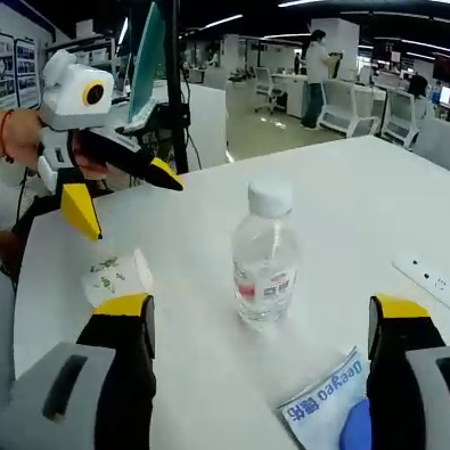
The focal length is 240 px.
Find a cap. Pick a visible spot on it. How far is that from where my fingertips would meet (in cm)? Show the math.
Where the fingertips would meet: pixel (276, 288), depth ≈ 12.8 cm
Cap: pixel (270, 195), depth ≈ 16.2 cm
Forward = object depth - fingertip depth = 16.2 - 12.8 = 3.4 cm
Right of the fingertips ≈ -0.2 cm
Down from the fingertips ≈ -5.2 cm
Total distance = √(forward² + right² + down²) = √(3.4² + (-0.2)² + (-5.2)²) = 6.2 cm
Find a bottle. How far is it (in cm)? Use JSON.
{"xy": [264, 238], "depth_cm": 17.6}
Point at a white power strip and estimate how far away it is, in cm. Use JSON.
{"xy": [419, 272], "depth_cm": 30.0}
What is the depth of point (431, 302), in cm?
24.8
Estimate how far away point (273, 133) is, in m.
3.334
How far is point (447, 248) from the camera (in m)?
0.339
